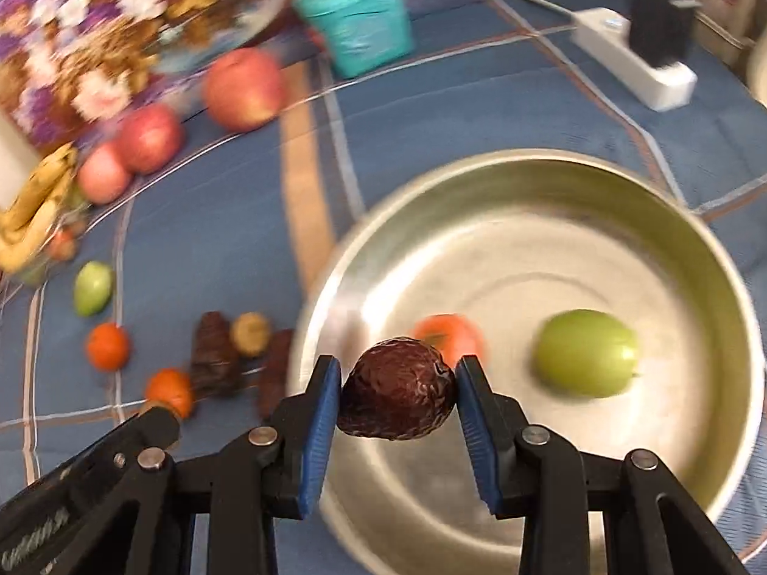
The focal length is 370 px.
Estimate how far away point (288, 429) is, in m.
0.08
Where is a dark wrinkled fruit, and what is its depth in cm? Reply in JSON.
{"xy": [395, 389], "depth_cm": 10.9}
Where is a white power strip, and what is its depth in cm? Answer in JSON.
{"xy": [635, 58], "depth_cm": 21.1}
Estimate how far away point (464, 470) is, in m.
0.16
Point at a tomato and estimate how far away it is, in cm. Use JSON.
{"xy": [450, 331], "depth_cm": 16.5}
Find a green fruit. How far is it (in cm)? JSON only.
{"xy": [586, 353], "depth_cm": 14.0}
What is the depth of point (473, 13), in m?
0.32
